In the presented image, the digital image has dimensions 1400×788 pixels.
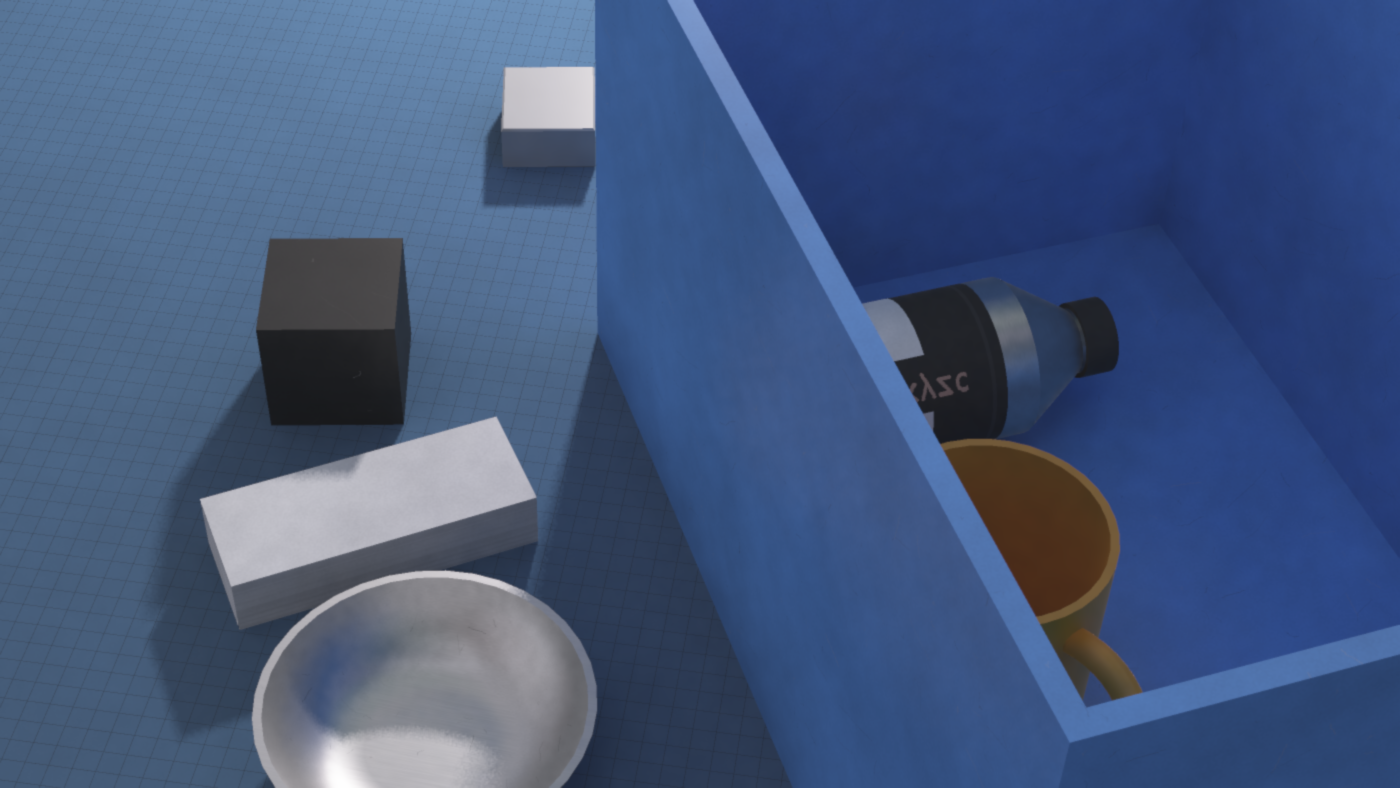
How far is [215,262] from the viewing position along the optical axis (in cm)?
92.9

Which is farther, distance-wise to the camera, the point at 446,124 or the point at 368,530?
the point at 446,124

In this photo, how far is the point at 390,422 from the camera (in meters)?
0.864

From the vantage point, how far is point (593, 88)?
3.231 ft

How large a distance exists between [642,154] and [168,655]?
245mm

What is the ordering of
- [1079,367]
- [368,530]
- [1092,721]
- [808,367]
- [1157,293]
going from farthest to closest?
[1157,293], [1079,367], [368,530], [808,367], [1092,721]

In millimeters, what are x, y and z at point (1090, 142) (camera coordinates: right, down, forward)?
(161, -104, 910)

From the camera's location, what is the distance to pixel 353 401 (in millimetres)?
855

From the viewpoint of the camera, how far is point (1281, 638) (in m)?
0.798

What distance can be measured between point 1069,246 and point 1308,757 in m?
0.435

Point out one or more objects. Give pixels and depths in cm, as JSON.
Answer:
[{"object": "block", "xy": [335, 331], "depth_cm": 82.8}]

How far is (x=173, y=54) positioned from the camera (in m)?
1.029

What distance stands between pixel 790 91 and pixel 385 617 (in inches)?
9.84

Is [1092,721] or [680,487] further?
[680,487]

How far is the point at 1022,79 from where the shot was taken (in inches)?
34.34

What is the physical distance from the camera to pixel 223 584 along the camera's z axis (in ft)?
2.645

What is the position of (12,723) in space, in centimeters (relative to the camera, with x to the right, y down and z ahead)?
(-23.7, 11.4, 76.0)

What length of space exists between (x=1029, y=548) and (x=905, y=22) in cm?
20.8
